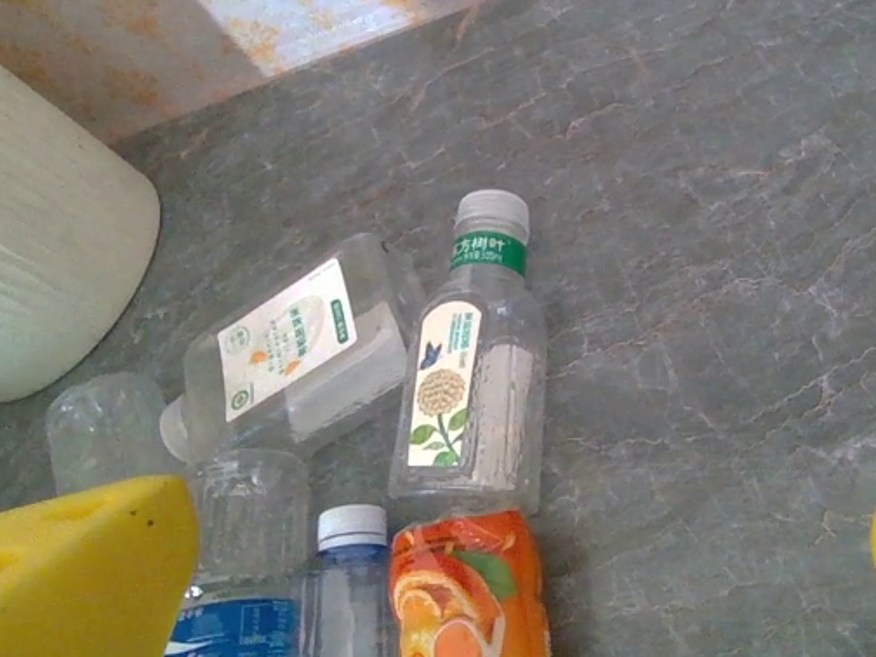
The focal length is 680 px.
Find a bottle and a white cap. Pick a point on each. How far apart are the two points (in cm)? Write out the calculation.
Bottle: pixel (473, 405), depth ≈ 29.6 cm
White cap: pixel (348, 525), depth ≈ 31.2 cm
Gap in the image plane ≈ 8.4 cm
Depth gap = 31.2 − 29.6 = 1.6 cm
Straight-line distance = √(gap in the image plane² + depth gap²) = √(8.4² + 1.6²) = 8.6 cm
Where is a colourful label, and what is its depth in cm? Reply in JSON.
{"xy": [275, 345], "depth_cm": 37.1}
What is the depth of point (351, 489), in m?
0.368
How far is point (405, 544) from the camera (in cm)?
27.2
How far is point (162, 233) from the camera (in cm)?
55.5
